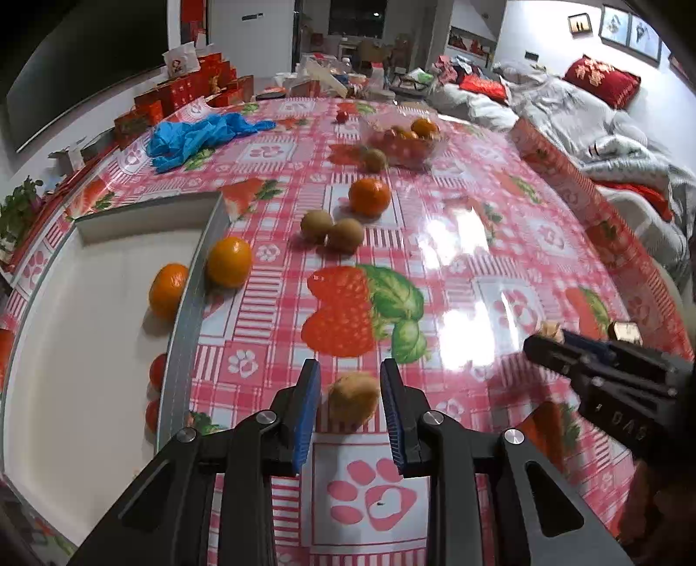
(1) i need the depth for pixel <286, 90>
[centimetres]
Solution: About 64.9 cm
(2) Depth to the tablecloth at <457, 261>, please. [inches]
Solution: About 8.7 in
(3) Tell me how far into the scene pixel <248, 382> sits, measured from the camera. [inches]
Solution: About 5.8 in
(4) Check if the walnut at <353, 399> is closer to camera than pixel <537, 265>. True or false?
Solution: True
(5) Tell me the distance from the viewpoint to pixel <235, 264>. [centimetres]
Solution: About 16.7 cm
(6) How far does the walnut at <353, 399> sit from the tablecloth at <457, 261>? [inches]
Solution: About 6.1 in
